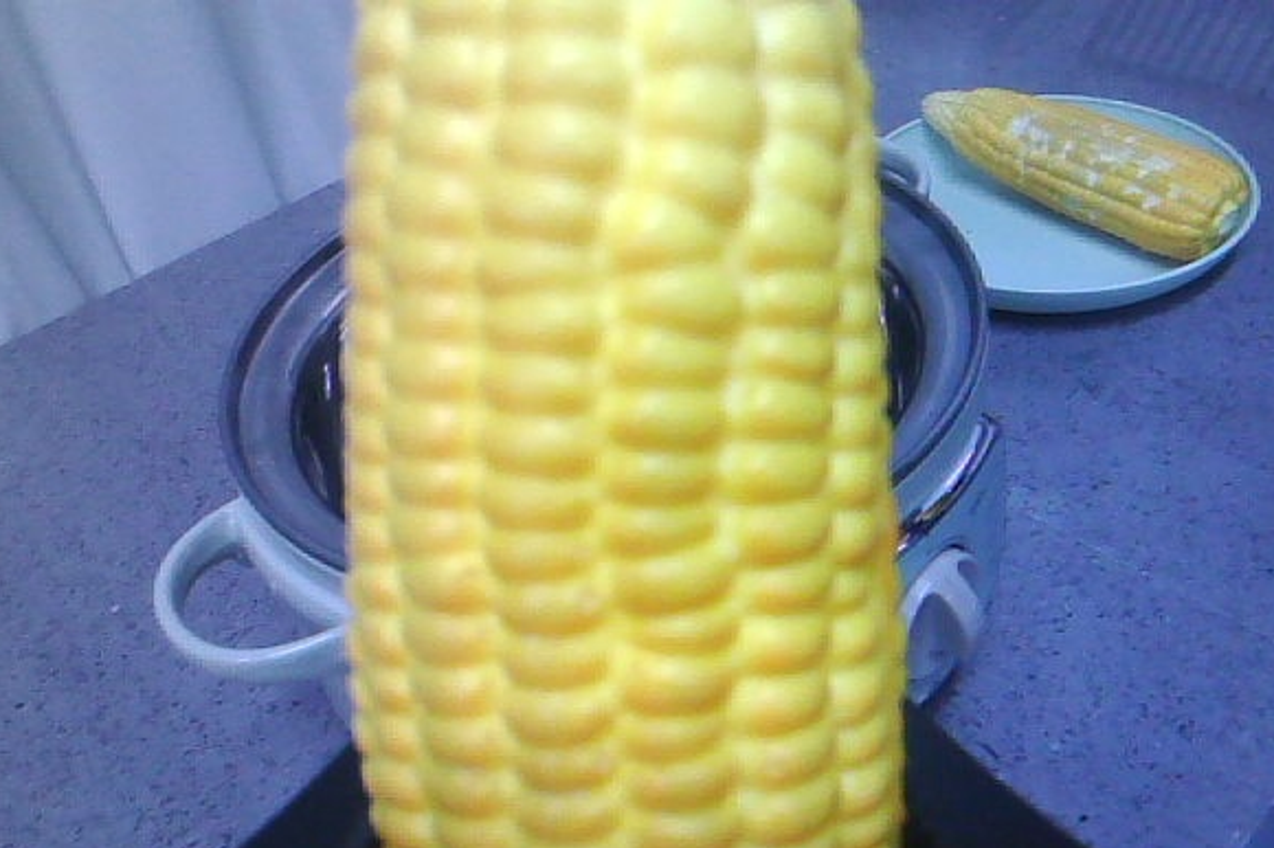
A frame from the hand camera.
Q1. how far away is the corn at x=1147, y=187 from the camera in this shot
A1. About 51.9 centimeters.

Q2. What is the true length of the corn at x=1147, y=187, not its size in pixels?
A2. About 17.8 centimeters.

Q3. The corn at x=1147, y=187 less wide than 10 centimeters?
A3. Yes.

